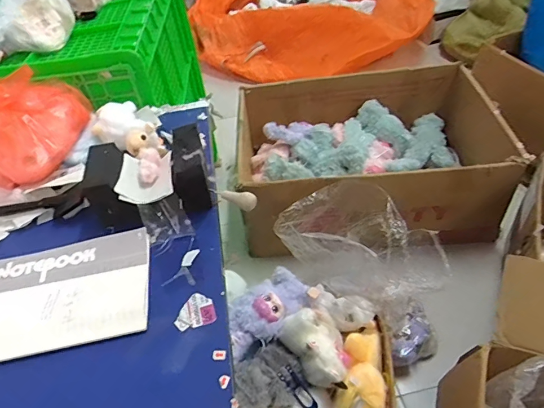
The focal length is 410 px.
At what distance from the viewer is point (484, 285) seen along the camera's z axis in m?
1.031

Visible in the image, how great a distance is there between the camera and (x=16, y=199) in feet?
1.802

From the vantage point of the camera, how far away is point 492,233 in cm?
110.2

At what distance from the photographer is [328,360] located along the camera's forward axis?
2.121ft

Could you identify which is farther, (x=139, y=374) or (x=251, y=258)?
(x=251, y=258)

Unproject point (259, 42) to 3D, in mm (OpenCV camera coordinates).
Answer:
(-60, -743, 1894)

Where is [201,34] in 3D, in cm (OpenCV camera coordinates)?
(-33.6, -80.8, 195.3)

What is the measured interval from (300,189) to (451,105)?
65.1 cm

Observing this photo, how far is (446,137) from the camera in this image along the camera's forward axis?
4.561ft

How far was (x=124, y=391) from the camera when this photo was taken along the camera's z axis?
15.45 inches

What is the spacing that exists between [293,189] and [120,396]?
2.072 feet

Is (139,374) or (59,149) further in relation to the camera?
(59,149)

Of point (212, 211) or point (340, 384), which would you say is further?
point (340, 384)

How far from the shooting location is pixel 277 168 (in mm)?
1179

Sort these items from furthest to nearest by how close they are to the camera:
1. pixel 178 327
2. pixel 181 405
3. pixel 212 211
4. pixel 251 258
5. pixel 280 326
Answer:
pixel 251 258, pixel 280 326, pixel 212 211, pixel 178 327, pixel 181 405

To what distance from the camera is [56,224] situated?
0.560m

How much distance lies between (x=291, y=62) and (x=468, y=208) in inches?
47.23

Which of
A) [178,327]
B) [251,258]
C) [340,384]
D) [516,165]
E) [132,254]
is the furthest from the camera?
[251,258]

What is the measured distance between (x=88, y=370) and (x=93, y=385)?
0.017 m

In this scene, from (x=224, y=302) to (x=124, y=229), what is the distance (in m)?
0.172

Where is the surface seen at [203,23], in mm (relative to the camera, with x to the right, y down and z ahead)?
(-334, -882, 2006)

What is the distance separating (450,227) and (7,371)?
0.992 m

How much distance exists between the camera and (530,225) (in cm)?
86.1
